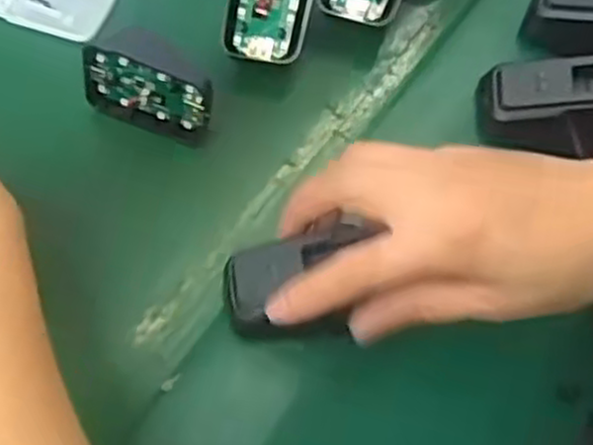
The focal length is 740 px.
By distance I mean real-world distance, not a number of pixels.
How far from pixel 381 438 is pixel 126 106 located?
21.4cm

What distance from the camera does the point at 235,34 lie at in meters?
0.404

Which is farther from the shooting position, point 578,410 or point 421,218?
point 578,410

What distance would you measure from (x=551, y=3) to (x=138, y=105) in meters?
0.224

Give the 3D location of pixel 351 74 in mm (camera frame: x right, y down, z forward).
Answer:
(30, -84, 436)

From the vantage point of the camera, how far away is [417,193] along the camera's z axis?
292 millimetres

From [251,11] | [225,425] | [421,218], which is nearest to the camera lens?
[421,218]

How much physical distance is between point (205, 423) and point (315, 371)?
2.25 inches

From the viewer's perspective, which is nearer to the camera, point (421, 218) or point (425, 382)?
point (421, 218)

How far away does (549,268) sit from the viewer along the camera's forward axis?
0.283 meters

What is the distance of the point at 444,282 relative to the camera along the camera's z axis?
29.6 cm

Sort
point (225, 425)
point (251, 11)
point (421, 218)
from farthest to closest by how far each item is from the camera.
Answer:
point (251, 11)
point (225, 425)
point (421, 218)

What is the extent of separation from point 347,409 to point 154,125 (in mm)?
179

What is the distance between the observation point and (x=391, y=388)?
1.132ft

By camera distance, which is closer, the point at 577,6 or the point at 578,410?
the point at 578,410

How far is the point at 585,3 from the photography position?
408 mm

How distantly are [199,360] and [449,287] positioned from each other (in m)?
0.120

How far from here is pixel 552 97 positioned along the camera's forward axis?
380 mm

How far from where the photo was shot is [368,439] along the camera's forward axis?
334 millimetres

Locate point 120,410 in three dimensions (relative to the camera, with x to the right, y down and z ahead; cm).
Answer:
(-8.0, 8.6, 32.5)

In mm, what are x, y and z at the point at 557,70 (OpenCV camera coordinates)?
(126, -74, 387)

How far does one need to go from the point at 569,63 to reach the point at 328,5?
0.415 feet

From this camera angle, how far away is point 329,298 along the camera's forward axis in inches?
11.84
